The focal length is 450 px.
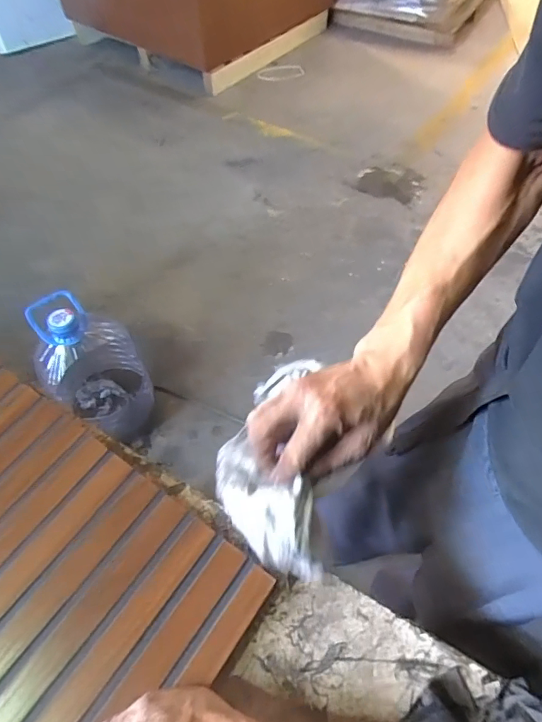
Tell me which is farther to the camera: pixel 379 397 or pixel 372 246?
pixel 372 246

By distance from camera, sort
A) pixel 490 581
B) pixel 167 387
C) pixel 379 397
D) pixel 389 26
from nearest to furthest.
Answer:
pixel 379 397, pixel 490 581, pixel 167 387, pixel 389 26

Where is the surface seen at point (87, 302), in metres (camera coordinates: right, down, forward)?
(-0.635, -0.202, 1.557)

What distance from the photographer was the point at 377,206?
1738mm

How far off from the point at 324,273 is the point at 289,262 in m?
0.133

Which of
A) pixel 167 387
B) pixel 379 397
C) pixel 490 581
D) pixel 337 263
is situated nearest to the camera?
pixel 379 397

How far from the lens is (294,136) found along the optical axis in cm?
193.2

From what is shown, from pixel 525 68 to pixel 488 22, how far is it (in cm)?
255.9

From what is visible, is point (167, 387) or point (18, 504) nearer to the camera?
point (18, 504)

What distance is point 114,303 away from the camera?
5.187 feet

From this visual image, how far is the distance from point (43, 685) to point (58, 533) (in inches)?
4.13

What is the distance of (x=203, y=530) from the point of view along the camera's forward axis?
375 millimetres

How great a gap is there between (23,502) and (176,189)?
1.622 metres

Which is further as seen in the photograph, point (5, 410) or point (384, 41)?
point (384, 41)

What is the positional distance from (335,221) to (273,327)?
0.532 metres

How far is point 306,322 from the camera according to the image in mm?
1484

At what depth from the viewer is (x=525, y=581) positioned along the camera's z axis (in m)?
0.348

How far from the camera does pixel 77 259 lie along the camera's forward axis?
1.598 metres

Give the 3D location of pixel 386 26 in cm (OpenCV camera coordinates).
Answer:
(54.5, -158.3, 212.4)

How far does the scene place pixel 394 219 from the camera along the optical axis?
1.693 m

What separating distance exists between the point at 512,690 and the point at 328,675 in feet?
0.428

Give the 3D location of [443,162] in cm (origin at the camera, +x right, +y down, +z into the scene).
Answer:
(70.3, -80.6, 182.4)

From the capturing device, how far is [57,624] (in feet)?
1.123
